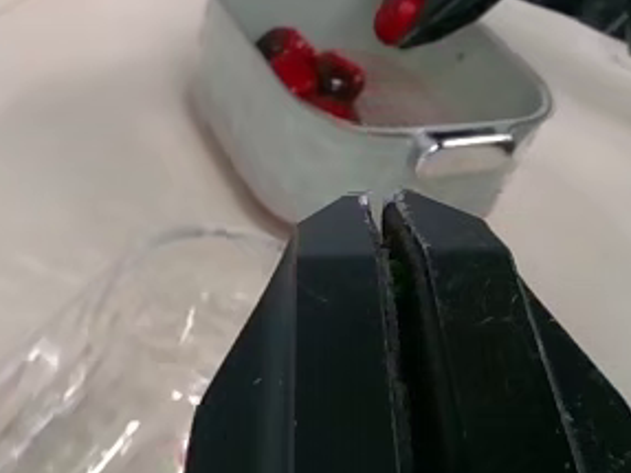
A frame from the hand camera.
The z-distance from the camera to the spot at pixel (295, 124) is 34.8 centimetres.
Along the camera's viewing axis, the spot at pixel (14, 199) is 36.5 centimetres out.
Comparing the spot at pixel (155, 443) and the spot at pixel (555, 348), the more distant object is the spot at pixel (155, 443).
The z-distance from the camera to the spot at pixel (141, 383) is 30.9 centimetres.
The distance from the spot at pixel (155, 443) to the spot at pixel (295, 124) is 13.3 centimetres.
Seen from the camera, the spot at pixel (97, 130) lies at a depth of 41.3 centimetres.
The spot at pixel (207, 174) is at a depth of 40.8 centimetres.
